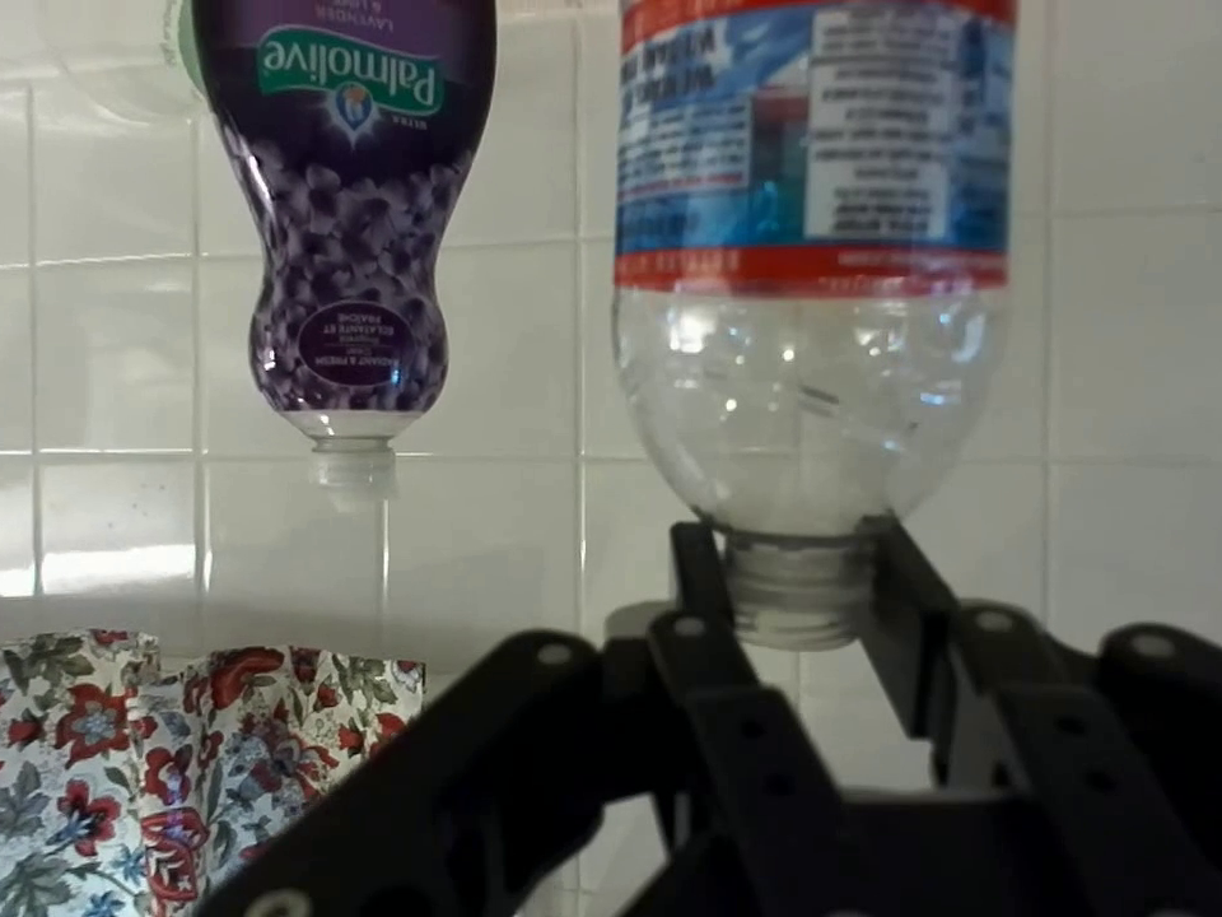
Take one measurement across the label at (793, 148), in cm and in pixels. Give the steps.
True size ≈ 5.8 cm
Edges: (620, 148), (1008, 148)
Apparent size = 1008 - 620 = 388 px
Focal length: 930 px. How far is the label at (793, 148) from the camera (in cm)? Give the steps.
Depth = focal length · true size / apparent size = 930 · 5.8 / 388 = 13.9 cm
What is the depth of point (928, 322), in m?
0.136
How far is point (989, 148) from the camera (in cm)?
13.5
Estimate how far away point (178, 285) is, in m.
0.521
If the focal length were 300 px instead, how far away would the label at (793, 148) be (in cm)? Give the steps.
Depth = focal length · true size / apparent size = 300 · 5.8 / 388 = 4.5 cm
